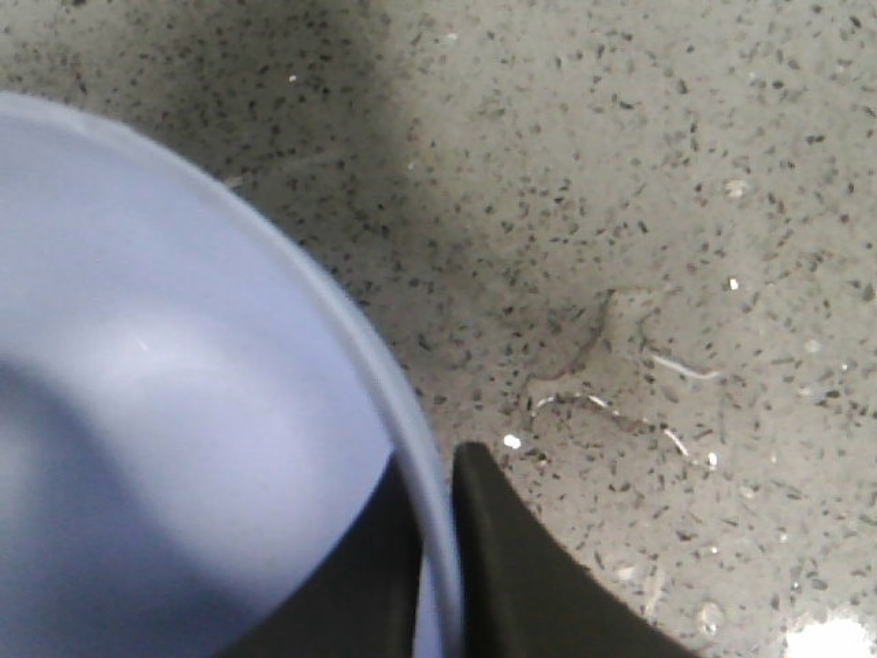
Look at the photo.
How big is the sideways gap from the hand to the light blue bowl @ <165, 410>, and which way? Just about 0.059 m left.
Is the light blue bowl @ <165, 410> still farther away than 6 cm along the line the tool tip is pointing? no
